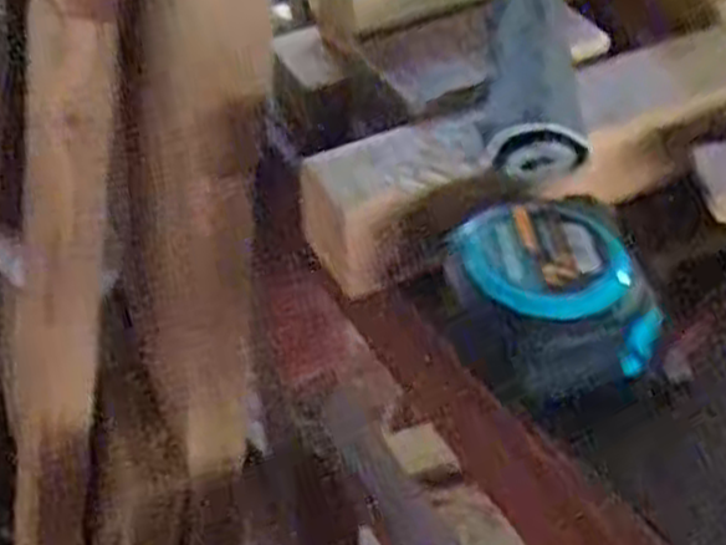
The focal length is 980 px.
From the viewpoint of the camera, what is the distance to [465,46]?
1.486 feet

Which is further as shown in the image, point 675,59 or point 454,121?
point 675,59

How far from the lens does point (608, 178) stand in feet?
1.433

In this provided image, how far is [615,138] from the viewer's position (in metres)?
0.425

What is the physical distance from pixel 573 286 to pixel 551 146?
68 millimetres

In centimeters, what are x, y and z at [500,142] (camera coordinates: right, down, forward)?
(5.5, -5.2, 39.3)

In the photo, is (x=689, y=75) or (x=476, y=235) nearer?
(x=476, y=235)

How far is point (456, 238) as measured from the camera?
0.374 metres

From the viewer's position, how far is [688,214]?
420mm

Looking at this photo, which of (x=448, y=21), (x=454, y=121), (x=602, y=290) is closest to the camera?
(x=602, y=290)

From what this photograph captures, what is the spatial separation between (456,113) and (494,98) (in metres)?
0.019

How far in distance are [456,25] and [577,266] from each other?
0.163m

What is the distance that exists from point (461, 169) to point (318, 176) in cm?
6.3

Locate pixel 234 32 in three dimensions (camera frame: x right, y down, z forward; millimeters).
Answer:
(-62, -116, 471)

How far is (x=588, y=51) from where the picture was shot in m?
0.454

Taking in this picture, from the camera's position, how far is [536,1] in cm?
43.3

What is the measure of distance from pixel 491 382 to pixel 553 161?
91 millimetres

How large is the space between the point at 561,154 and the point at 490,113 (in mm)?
45

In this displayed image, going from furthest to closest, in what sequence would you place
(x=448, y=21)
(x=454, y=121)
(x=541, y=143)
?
(x=448, y=21), (x=454, y=121), (x=541, y=143)

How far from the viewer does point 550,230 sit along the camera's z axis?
369 millimetres

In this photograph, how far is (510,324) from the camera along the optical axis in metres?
0.361

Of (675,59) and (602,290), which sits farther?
(675,59)

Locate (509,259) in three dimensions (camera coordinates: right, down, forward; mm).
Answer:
(53, -5, 358)
